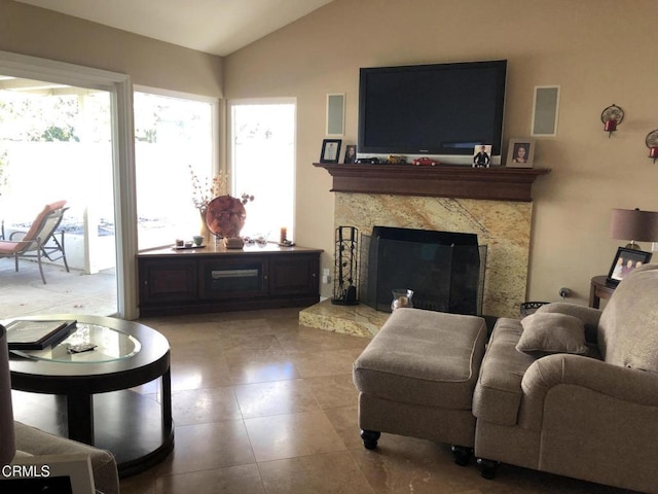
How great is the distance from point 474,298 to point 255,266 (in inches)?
83.8

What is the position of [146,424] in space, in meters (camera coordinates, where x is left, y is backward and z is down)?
(1.00, -2.94, 0.97)

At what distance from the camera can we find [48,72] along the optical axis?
4051 millimetres

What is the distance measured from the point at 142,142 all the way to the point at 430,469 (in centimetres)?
392

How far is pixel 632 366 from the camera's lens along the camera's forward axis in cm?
241

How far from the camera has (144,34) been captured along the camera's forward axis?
474 cm

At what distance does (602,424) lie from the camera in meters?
2.32

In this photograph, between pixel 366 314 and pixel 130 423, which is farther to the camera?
pixel 366 314

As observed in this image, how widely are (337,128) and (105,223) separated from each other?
7.60ft

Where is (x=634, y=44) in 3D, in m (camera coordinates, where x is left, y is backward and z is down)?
(-2.28, -4.00, -1.51)

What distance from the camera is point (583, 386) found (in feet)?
7.63

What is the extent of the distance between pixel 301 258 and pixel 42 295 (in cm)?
234

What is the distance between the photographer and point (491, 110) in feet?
14.4

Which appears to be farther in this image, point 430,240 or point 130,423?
point 430,240

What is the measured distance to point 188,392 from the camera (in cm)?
346

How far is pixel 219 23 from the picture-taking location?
16.2 feet

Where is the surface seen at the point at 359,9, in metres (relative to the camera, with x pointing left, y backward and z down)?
(-0.28, -5.00, -2.20)

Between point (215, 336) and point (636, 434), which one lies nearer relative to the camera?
point (636, 434)

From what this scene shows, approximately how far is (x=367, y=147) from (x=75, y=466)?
431 centimetres

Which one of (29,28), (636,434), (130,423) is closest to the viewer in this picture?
(636,434)

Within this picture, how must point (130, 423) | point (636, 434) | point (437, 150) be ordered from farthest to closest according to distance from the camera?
point (437, 150) → point (130, 423) → point (636, 434)

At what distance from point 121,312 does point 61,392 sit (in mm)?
2626

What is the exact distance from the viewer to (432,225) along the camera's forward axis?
485cm
